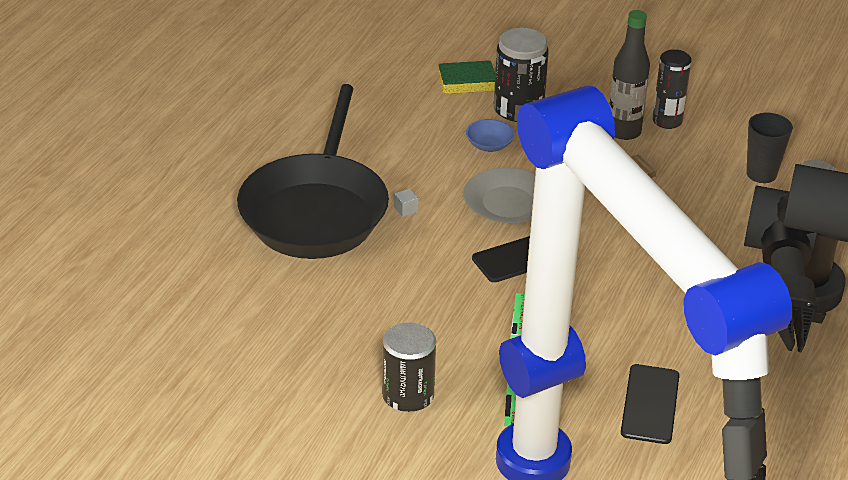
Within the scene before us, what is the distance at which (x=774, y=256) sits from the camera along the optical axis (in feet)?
7.884

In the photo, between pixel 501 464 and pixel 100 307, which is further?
pixel 100 307

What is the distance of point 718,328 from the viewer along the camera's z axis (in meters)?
1.758

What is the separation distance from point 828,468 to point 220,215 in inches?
40.46

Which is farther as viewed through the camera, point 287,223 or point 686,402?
point 287,223

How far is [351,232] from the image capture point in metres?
2.673

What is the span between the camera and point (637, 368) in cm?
243.9

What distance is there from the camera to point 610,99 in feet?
9.421

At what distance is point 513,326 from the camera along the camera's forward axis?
2.256m

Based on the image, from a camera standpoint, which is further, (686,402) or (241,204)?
(241,204)

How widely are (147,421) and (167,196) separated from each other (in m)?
0.511

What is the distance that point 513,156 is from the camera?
2847 millimetres

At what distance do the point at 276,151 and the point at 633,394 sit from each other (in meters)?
0.796

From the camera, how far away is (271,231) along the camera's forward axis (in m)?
2.671

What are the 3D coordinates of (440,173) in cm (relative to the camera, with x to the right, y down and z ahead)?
(2.7, -11.1, 280.6)

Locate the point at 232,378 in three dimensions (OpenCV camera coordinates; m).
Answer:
(-0.274, 0.198, 2.416)

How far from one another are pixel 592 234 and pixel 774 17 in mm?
777

